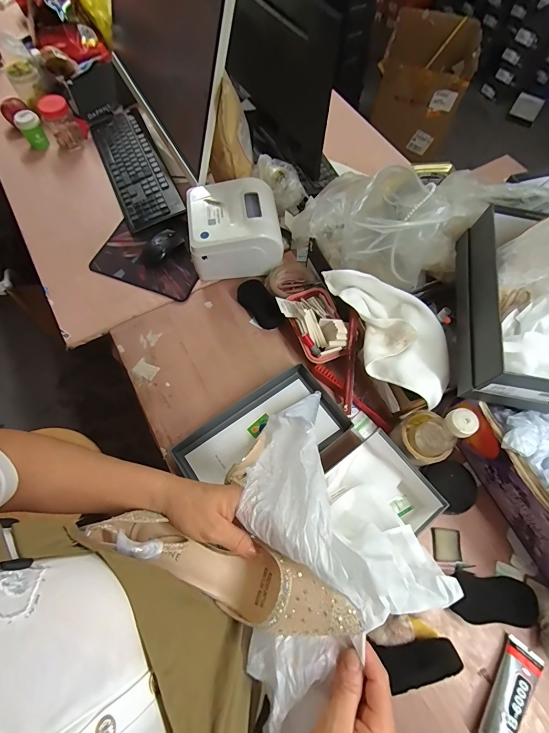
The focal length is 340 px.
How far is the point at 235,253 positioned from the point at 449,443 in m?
0.539

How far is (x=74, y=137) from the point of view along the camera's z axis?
36.63 inches

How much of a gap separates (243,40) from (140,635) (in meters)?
0.997

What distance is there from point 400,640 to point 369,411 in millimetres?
363

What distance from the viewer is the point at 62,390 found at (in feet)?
4.537

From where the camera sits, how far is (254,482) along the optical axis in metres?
0.351

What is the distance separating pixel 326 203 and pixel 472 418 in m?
0.515

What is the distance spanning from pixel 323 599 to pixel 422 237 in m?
0.524

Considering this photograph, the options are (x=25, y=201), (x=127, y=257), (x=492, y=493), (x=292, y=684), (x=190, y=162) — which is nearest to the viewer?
(x=292, y=684)

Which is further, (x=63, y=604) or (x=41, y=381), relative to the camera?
(x=41, y=381)

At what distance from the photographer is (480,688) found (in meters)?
0.509

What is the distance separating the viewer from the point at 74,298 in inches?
30.10

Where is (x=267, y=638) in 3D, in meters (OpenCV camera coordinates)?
(-0.007, 0.266, 0.328)

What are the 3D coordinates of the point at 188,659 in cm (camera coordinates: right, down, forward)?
(-6.5, 22.0, 25.1)

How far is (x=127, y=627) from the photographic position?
226 millimetres

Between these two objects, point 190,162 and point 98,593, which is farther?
point 190,162

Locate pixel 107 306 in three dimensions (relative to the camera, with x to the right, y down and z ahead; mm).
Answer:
(-372, -133, 762)

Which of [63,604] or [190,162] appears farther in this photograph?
[190,162]

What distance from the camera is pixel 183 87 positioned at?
1074mm

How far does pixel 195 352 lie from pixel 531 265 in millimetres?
593

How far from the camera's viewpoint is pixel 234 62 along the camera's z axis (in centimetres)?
78.5

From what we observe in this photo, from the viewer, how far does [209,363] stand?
0.727 meters

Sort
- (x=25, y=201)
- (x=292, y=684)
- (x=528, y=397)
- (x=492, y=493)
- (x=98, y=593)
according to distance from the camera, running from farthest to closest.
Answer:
1. (x=25, y=201)
2. (x=492, y=493)
3. (x=528, y=397)
4. (x=292, y=684)
5. (x=98, y=593)
